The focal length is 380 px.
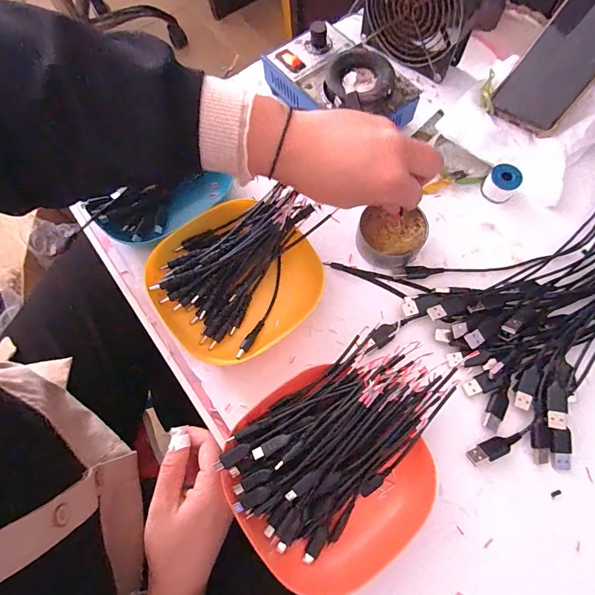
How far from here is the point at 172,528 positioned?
28.9cm

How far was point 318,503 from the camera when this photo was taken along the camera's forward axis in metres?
0.273

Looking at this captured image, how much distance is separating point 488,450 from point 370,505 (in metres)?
0.104

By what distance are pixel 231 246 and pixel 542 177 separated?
1.063 feet

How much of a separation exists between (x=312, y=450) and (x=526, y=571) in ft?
0.599

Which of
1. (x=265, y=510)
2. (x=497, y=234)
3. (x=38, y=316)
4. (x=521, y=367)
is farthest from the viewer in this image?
(x=38, y=316)

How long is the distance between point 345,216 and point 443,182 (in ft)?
0.349

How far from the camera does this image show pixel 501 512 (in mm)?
286

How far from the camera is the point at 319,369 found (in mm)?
299

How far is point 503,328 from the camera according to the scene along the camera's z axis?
1.029ft

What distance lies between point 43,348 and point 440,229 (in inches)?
20.23

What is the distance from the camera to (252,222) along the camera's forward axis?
34.0 cm

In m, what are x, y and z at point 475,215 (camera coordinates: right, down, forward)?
(0.181, -0.083, 0.378)

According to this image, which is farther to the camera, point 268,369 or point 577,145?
point 577,145

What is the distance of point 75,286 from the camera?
505 millimetres

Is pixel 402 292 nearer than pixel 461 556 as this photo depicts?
No

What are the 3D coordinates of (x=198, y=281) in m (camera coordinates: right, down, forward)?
(-0.087, -0.014, 0.332)

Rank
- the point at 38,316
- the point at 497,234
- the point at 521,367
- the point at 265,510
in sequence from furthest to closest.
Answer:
the point at 38,316 > the point at 497,234 > the point at 521,367 > the point at 265,510

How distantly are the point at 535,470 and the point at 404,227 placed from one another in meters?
0.231

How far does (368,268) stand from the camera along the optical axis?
0.360 metres

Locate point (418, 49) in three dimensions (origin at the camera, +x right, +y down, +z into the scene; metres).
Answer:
(0.139, -0.284, 0.430)

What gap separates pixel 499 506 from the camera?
0.941 feet

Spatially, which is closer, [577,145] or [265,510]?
[265,510]
